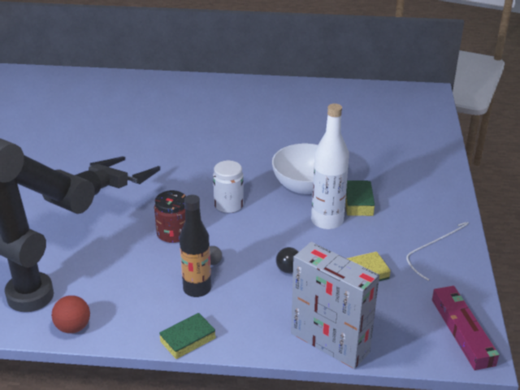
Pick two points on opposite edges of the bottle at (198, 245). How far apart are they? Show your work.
Physical size ≈ 5.8 cm
Opposite edges: (179, 246), (209, 245)
Apparent size = √((209 - 179)² + (246 - 245)²) = 30 px
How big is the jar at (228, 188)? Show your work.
Physical size ≈ 12.1 cm
Opposite edges: (228, 161), (228, 212)
Apparent size = 212 - 161 = 51 px
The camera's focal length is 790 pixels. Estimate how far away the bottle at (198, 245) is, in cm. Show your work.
Depth = focal length · physical size / apparent size = 790 · 5.8 / 30 = 152.7 cm
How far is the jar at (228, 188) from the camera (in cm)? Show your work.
Depth = focal length · physical size / apparent size = 790 · 12.1 / 51 = 187.4 cm
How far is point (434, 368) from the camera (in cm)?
148.3
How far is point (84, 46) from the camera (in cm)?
244.5
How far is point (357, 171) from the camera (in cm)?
201.6
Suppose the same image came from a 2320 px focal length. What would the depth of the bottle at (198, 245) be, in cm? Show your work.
Depth = focal length · physical size / apparent size = 2320 · 5.8 / 30 = 448.5 cm
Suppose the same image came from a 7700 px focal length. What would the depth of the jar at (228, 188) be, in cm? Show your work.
Depth = focal length · physical size / apparent size = 7700 · 12.1 / 51 = 1826.9 cm
